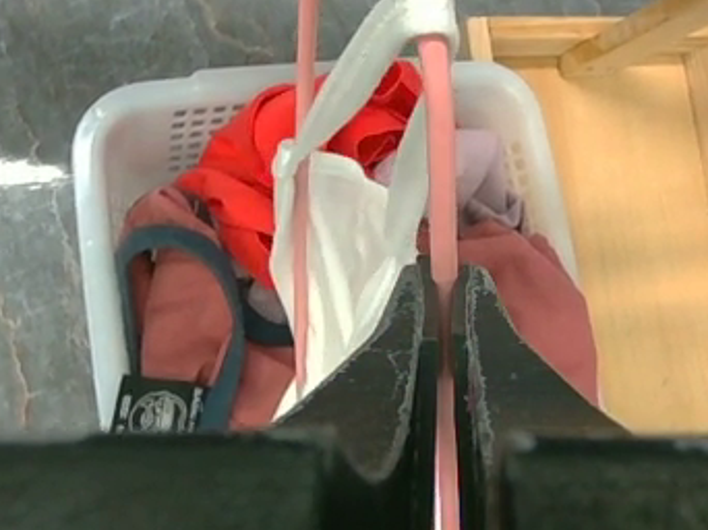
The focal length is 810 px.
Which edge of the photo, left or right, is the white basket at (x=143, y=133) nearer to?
Left
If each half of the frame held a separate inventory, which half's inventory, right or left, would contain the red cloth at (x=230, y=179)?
Left
